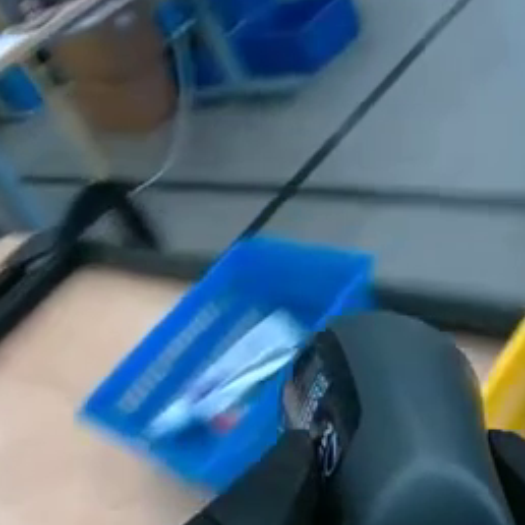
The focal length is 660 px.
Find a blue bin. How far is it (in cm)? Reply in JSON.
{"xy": [300, 33], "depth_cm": 289.0}
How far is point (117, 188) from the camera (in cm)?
64.2
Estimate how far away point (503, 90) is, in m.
2.277
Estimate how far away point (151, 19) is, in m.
3.170
